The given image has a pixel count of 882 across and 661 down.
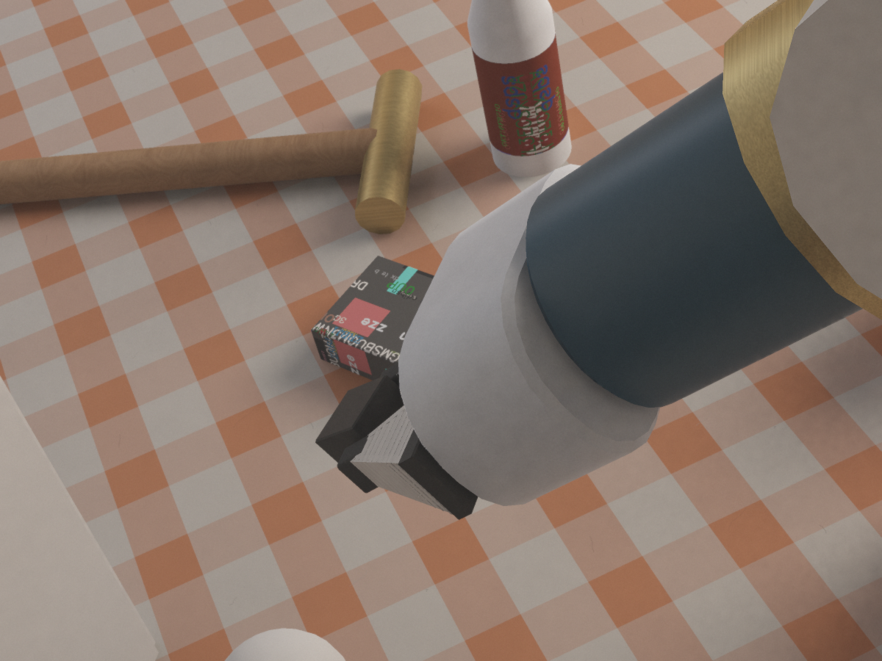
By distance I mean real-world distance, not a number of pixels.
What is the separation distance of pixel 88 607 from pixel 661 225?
330mm

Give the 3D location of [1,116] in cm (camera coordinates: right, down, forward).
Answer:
(-27.8, -13.5, 93.6)

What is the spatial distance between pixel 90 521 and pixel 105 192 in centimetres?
23.1

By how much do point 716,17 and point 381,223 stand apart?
24.9 centimetres

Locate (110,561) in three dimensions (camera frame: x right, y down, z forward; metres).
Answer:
(-0.150, 0.105, 0.675)

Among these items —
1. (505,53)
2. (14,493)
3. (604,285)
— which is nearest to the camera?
(604,285)

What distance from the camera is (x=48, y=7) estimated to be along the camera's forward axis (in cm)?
101.6

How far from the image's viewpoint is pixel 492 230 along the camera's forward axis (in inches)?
15.87

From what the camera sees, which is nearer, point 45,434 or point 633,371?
point 633,371

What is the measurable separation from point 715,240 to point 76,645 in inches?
13.53

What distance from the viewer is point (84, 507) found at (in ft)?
2.30

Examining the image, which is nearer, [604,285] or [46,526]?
[604,285]

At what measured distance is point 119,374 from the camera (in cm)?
75.7

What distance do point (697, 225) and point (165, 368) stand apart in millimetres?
466

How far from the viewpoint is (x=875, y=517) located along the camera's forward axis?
620 mm

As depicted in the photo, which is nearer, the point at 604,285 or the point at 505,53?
the point at 604,285

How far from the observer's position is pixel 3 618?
0.52 meters

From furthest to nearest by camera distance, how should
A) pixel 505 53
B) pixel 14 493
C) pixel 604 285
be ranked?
pixel 505 53 > pixel 14 493 > pixel 604 285

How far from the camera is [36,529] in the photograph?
0.54 metres

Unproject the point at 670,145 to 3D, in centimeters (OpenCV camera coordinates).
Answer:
(5.3, -4.3, 34.3)

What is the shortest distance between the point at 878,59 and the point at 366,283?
1.574 ft

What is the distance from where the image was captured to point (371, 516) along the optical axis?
26.25 inches

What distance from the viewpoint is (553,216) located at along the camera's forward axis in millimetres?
367
